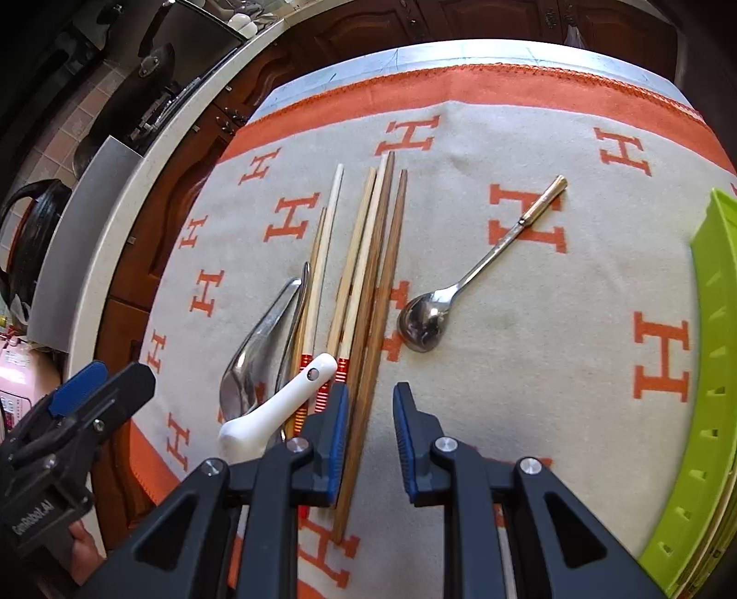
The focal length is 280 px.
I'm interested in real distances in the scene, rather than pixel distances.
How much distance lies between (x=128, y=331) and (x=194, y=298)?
223mm

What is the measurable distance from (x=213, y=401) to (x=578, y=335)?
249mm

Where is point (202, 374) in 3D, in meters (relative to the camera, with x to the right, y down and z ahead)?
(-0.143, 0.049, 0.208)

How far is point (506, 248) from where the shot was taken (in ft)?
0.45

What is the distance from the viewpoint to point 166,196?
350 mm

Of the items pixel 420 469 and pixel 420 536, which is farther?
pixel 420 536

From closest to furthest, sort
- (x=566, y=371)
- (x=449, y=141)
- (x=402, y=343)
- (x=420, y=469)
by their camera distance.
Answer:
1. (x=420, y=469)
2. (x=566, y=371)
3. (x=402, y=343)
4. (x=449, y=141)

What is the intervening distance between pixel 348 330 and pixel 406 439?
8.2 centimetres

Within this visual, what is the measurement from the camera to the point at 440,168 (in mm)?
167

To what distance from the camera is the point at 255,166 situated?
269mm

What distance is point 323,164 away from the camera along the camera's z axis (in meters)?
0.22

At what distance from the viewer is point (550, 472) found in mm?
61

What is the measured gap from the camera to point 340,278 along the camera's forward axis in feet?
0.57

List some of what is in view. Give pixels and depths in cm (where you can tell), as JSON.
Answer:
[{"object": "small steel spoon", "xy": [426, 318], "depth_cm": 14.2}, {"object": "green tray", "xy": [710, 369]}, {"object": "darkest chopstick", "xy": [359, 438], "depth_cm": 13.9}]

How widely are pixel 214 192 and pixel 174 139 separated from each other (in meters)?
0.19

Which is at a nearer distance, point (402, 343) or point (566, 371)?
point (566, 371)

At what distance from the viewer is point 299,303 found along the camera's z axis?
17.8cm

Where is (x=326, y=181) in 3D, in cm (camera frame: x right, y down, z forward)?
(-3.5, -11.0, 20.8)
